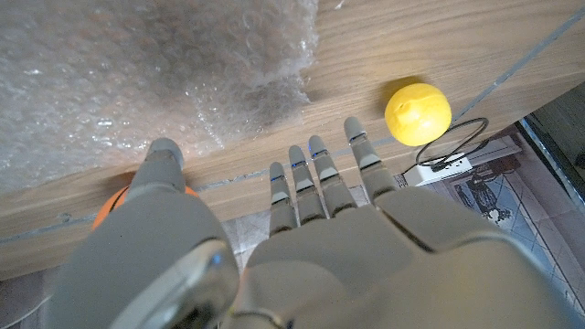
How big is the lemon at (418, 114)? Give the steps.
Physical size: about 5.9 cm
Edge pixels: (404, 86), (431, 140)
Size in pixels = sqrt((431 - 404)^2 + (140 - 86)^2) = 60 px
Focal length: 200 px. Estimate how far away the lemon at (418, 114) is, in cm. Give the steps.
Depth = focal length * physical size / size in pixels = 200 * 5.9 / 60 = 19.7 cm
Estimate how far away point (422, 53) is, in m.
0.187
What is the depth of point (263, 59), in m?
0.151
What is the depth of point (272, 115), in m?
0.210
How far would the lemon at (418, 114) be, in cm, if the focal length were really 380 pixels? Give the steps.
Depth = focal length * physical size / size in pixels = 380 * 5.9 / 60 = 37.4 cm
